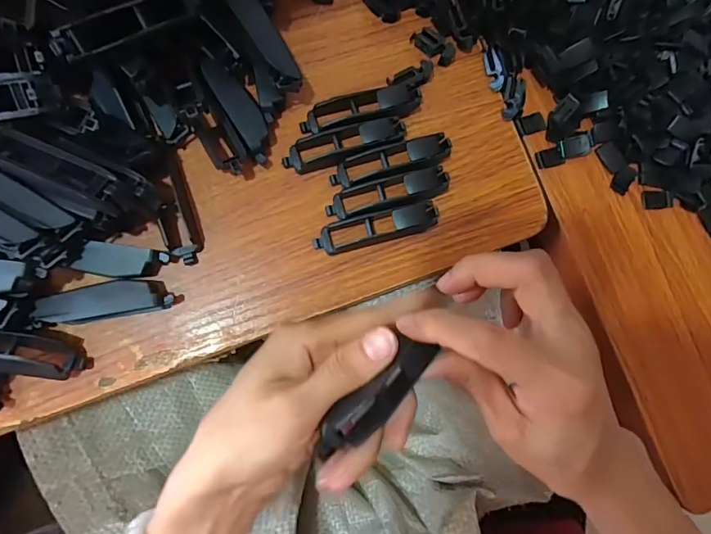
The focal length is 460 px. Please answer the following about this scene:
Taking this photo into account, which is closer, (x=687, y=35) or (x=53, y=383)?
(x=53, y=383)

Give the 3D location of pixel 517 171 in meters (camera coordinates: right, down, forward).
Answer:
(0.108, -0.063, 0.303)

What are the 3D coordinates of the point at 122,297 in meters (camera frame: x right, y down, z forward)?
(-0.129, 0.017, 0.256)

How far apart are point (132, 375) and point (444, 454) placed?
0.247m

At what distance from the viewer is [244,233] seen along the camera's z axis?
11.07 inches

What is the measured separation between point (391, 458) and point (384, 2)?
0.362 m

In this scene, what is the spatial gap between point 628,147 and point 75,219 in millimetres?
340

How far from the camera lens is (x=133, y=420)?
388 millimetres

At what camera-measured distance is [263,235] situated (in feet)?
0.926

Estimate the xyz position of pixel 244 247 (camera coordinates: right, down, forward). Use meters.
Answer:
(-0.068, -0.012, 0.281)

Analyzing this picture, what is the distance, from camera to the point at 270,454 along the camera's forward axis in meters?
0.195

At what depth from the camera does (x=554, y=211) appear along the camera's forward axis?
30.5 centimetres

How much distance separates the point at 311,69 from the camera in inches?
11.78

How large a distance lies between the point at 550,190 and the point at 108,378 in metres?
0.299

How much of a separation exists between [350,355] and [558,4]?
26.0 cm

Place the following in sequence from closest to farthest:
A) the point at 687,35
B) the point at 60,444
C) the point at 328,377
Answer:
the point at 328,377 < the point at 687,35 < the point at 60,444

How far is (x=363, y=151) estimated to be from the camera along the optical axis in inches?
11.11

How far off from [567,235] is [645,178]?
2.77 inches

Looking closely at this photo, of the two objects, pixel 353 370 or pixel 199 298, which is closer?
pixel 353 370

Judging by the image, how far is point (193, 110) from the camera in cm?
24.3

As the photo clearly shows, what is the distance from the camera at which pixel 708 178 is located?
0.305 m

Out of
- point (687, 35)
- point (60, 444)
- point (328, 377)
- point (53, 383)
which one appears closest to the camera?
point (328, 377)
